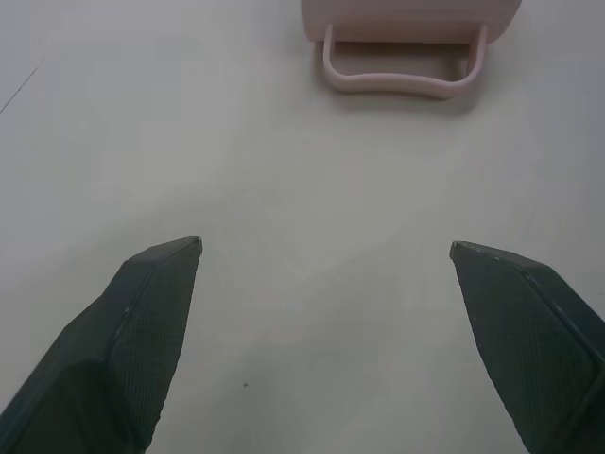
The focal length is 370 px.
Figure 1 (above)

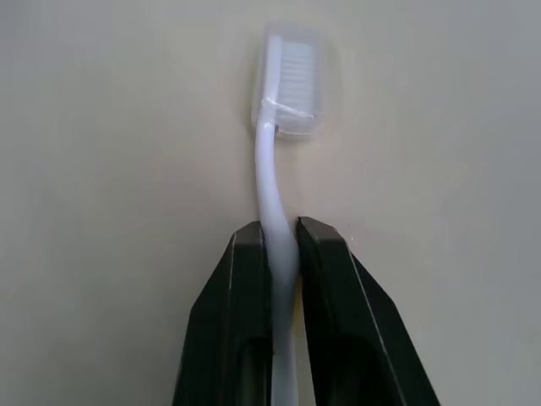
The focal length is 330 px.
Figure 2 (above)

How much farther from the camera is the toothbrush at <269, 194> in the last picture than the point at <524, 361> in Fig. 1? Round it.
0.02 metres
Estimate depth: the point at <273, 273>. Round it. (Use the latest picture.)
0.08 metres
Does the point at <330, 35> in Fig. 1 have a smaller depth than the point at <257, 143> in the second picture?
no
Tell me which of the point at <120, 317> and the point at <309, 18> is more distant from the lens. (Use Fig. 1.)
the point at <309, 18>
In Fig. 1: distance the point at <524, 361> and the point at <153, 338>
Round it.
0.07 metres
